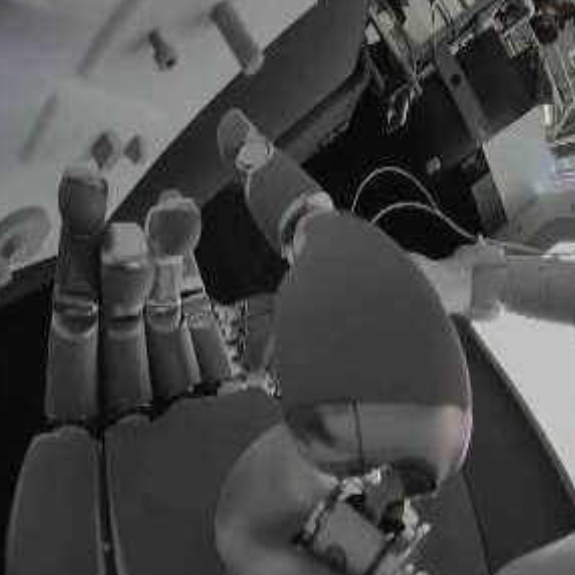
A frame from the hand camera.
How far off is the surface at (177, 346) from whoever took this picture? 10.1 cm.
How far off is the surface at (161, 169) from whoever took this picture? 31.7 cm.
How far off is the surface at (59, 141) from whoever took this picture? 12.7 cm.
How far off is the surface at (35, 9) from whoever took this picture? 5.1 cm.
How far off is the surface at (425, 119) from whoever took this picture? 111.6 cm.
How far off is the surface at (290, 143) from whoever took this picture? 91.6 cm.
